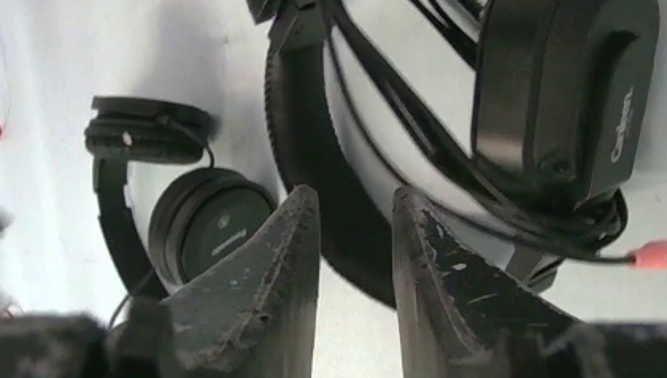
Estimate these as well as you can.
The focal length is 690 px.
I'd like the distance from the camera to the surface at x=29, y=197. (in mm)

It's roughly 659mm from the lens.

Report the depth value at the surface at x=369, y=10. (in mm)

It's 311mm away.

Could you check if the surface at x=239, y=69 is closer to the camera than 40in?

Yep

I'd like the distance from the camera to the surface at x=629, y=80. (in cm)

I'd estimate 19.3cm.

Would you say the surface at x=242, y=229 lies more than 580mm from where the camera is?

Nope

